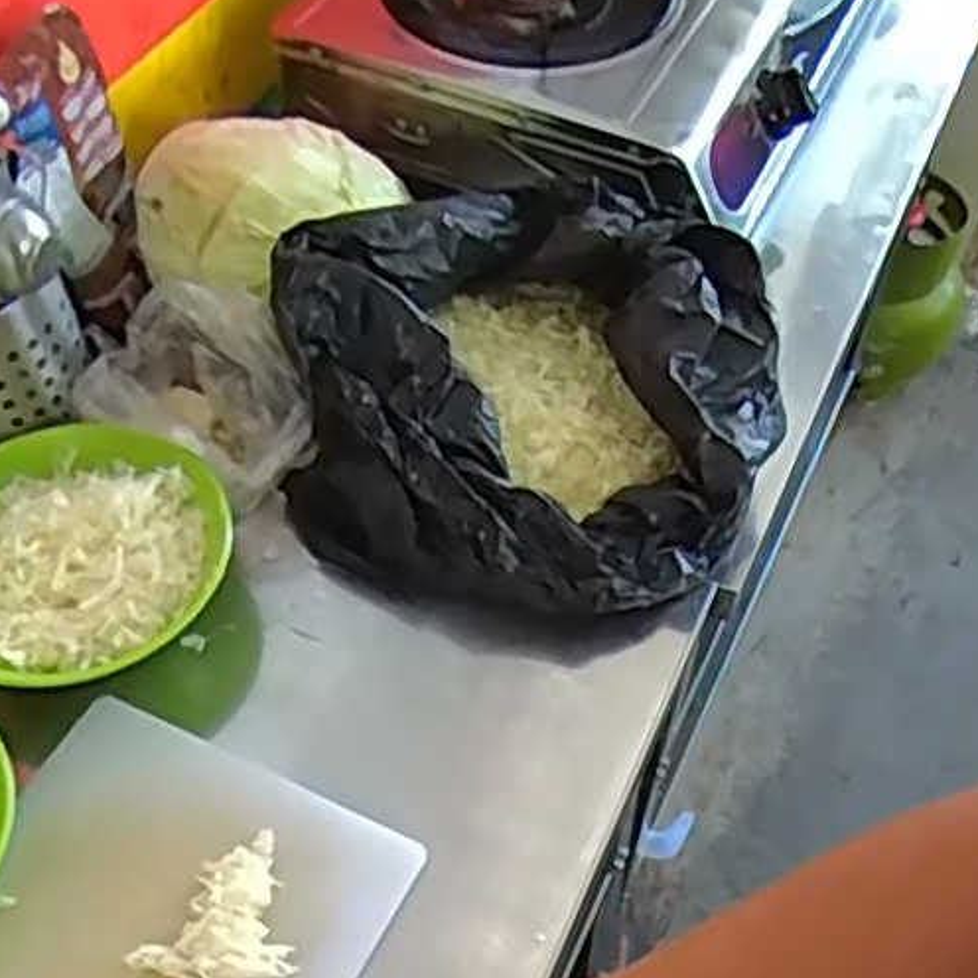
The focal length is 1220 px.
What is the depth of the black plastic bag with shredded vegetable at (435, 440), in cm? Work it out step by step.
Opposite edges: (276, 327), (777, 327)
Actual size ≈ 30.6 cm
Apparent size = 777 − 276 = 501 px
Distance from the camera = focal length × actual size / apparent size = 1220 × 30.6 / 501 = 74.5 cm
